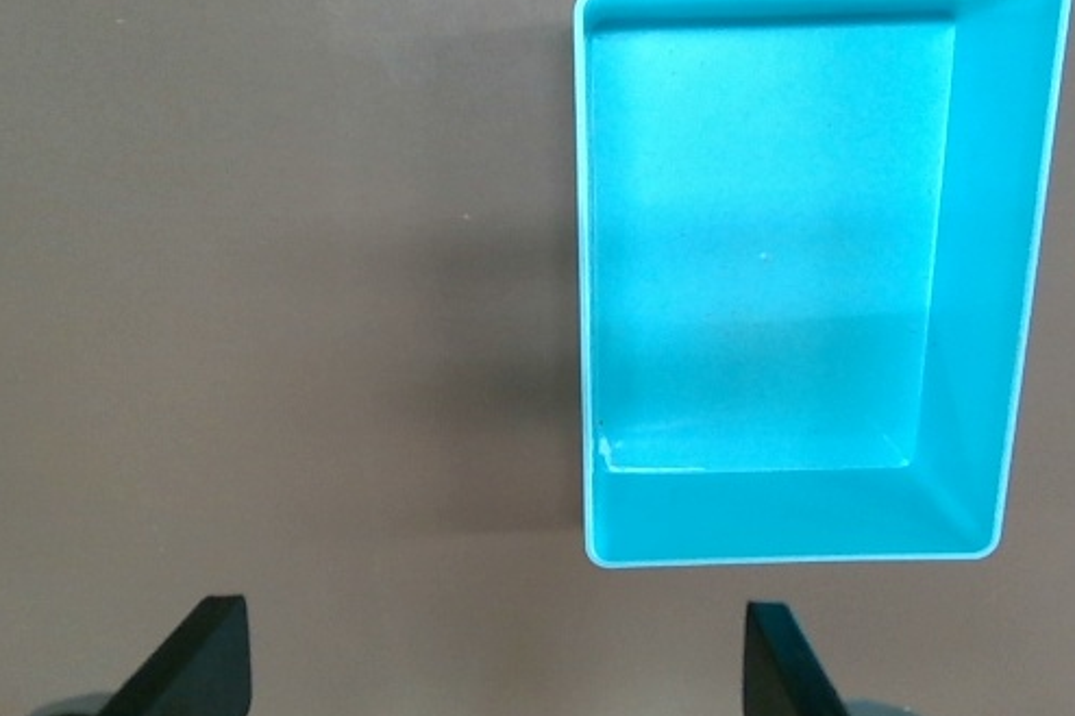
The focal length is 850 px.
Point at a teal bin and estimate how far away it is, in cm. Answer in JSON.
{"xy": [812, 155], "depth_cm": 52.4}
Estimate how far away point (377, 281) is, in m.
0.547
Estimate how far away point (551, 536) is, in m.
0.594
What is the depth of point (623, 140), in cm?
52.3
